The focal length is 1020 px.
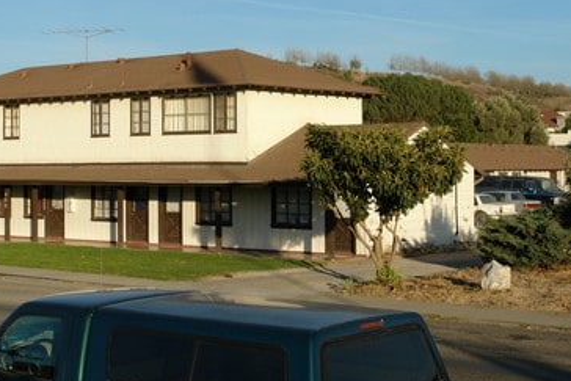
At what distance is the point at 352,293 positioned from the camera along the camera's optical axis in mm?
23948

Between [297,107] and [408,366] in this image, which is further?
[297,107]

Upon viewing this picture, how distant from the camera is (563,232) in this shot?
25489 mm

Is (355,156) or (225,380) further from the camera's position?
(355,156)

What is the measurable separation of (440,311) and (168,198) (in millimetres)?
18383

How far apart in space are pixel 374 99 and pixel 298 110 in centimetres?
4155

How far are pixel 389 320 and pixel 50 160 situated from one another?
118 ft

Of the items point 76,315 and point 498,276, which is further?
point 498,276

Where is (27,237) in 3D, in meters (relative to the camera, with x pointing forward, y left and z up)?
(42.74, 10.77, -1.96)

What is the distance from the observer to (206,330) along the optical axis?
21.9 feet

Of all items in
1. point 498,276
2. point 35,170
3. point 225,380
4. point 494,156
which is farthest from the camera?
point 494,156

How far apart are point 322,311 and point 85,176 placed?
3201 centimetres

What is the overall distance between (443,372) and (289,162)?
27.0 meters

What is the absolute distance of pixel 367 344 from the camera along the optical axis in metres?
6.75

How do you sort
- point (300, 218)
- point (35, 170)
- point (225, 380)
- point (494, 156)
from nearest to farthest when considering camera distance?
point (225, 380) → point (300, 218) → point (35, 170) → point (494, 156)

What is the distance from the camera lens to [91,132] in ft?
132

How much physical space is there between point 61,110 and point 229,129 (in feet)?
28.8

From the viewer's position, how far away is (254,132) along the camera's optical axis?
35657 mm

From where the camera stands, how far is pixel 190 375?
6.68m

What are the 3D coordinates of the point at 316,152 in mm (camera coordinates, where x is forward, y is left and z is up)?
(24242, -724, 893)

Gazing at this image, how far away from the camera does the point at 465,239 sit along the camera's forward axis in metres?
37.7

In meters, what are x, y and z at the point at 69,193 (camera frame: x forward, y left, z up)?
(40.99, 8.65, -0.12)

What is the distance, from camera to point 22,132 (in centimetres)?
4256
